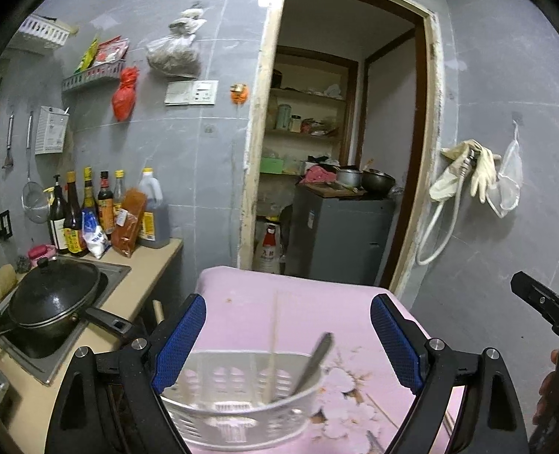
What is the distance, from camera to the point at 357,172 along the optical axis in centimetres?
141.4

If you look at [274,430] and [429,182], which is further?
[429,182]

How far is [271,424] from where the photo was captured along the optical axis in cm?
15.9

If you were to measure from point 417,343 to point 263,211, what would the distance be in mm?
1996

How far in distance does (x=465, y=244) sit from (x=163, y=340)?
39.29 inches

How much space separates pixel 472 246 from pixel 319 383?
2.814 ft

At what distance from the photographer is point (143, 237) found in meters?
0.64

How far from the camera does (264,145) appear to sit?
197.6 cm

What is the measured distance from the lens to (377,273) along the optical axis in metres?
1.38

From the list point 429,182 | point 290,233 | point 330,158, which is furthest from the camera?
point 330,158

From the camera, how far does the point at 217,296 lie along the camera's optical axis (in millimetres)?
462

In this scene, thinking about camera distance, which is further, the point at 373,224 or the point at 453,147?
the point at 373,224

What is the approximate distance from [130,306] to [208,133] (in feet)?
1.81

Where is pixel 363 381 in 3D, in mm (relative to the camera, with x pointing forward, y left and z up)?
(288, -135, -251)

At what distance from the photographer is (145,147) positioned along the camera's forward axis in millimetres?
644

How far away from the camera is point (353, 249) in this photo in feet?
4.18

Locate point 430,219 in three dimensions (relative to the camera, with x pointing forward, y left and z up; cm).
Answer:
(83.7, -66.3, 4.1)

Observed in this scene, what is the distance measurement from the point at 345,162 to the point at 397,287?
131.1 centimetres

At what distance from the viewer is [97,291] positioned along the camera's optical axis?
396 millimetres

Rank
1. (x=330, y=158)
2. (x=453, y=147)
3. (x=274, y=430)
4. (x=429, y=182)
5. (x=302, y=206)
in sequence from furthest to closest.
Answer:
(x=330, y=158), (x=302, y=206), (x=429, y=182), (x=453, y=147), (x=274, y=430)

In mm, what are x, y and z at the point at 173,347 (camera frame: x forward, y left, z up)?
(73, 42, -47)

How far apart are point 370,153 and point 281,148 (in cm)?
81.0

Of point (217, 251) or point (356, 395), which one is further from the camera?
point (217, 251)
